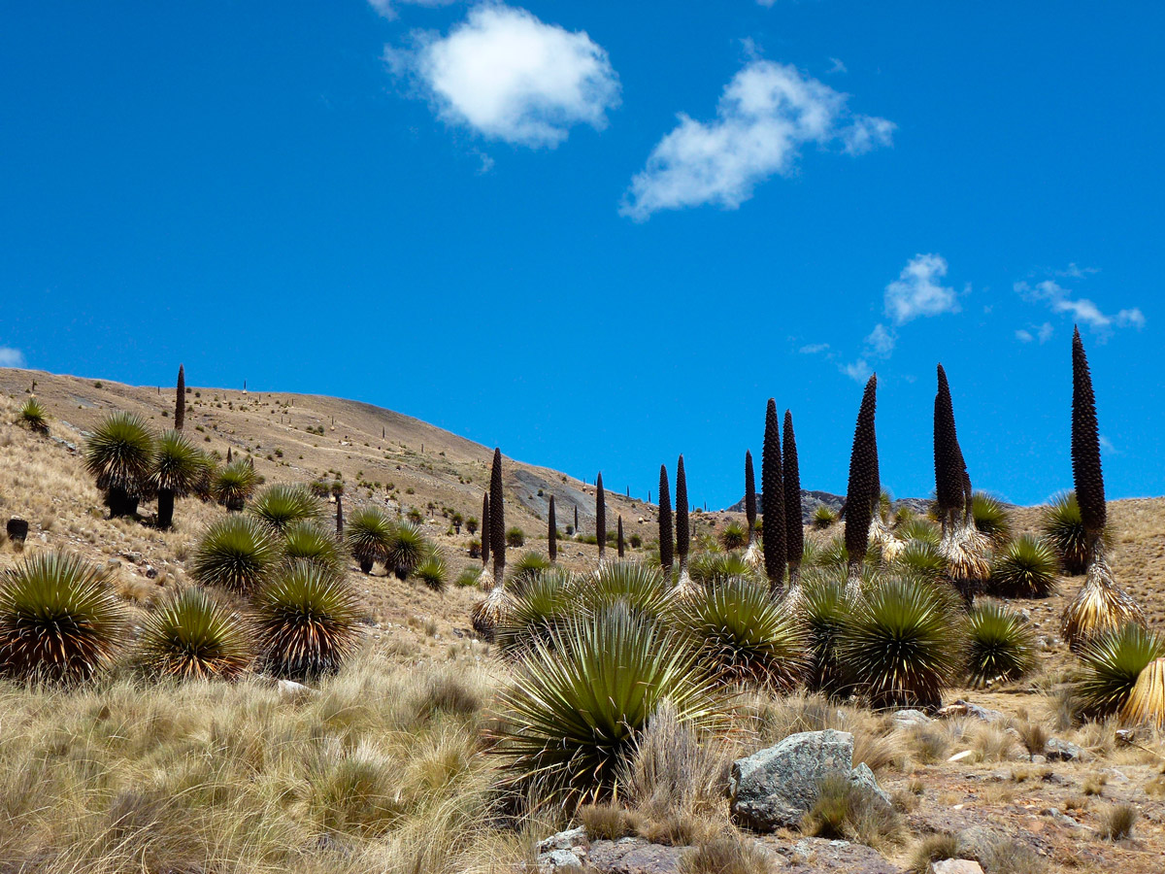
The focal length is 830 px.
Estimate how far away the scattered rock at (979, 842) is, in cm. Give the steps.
Edge pixels: (957, 838), (1003, 838)
True size ~ 33.5 cm
Size in the image = 1003 - 957 = 46 px
Distance = focal length * true size / size in the image = 830 * 33.5 / 46 = 604.5 cm
